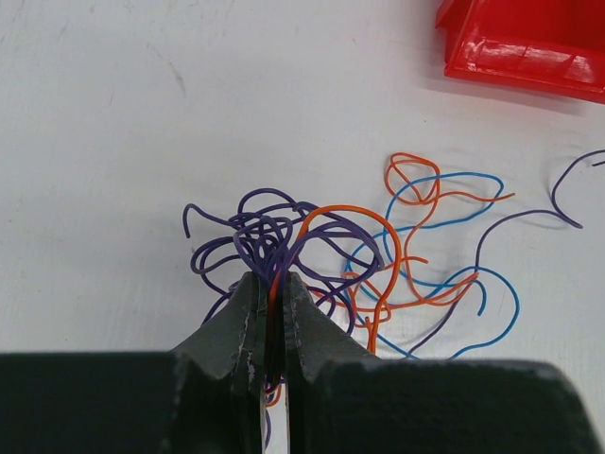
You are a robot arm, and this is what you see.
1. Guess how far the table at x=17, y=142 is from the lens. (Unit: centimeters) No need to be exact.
~25 centimeters
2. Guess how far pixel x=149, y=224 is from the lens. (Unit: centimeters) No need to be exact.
~25 centimeters
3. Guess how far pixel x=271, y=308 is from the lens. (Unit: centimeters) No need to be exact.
~11 centimeters
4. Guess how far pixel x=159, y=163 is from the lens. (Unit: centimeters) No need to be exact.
~26 centimeters
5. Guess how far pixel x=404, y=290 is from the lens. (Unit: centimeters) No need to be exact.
~26 centimeters
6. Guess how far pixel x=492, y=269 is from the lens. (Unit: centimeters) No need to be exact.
~27 centimeters
